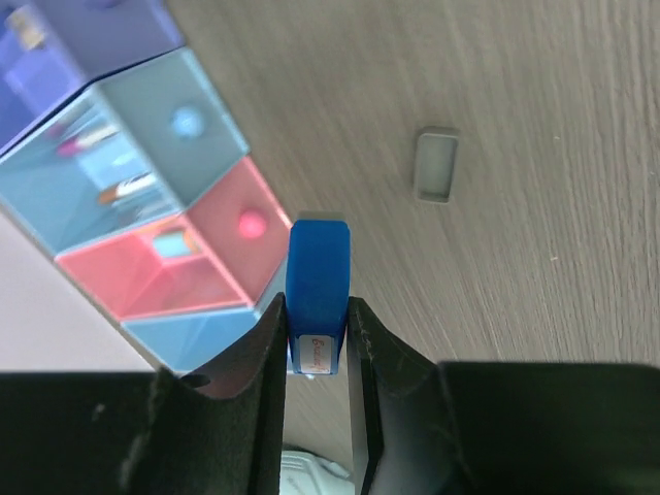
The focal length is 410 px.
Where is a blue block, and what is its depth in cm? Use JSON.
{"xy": [318, 263], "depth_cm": 13.0}
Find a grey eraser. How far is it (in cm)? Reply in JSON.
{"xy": [436, 165], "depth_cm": 23.8}
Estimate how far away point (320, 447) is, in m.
0.56
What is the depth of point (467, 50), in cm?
19.4
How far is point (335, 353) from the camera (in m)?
0.14
